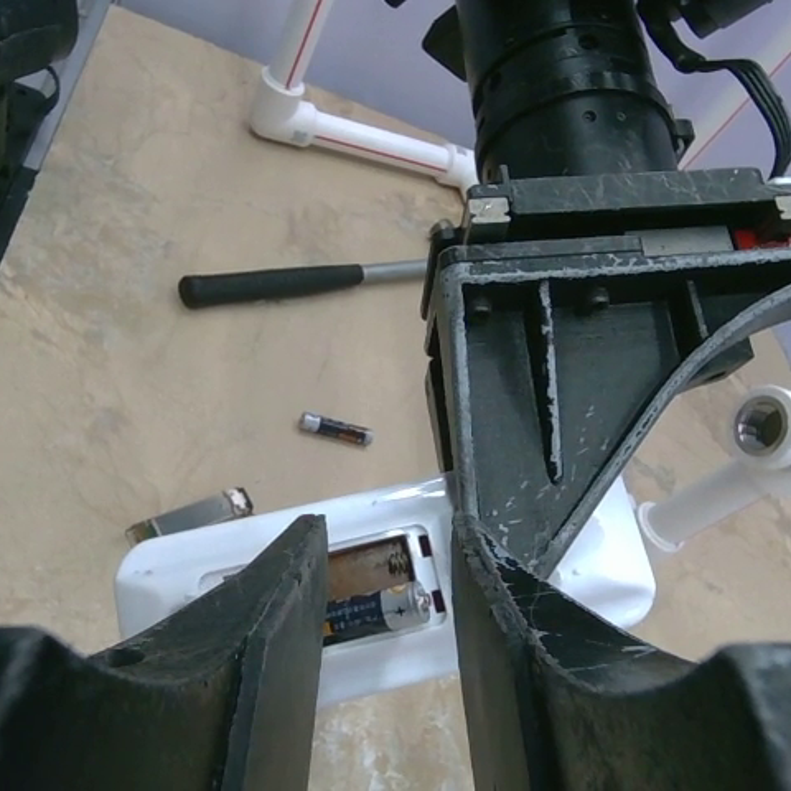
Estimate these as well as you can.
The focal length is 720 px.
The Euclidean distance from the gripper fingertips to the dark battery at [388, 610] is 3.1 centimetres.
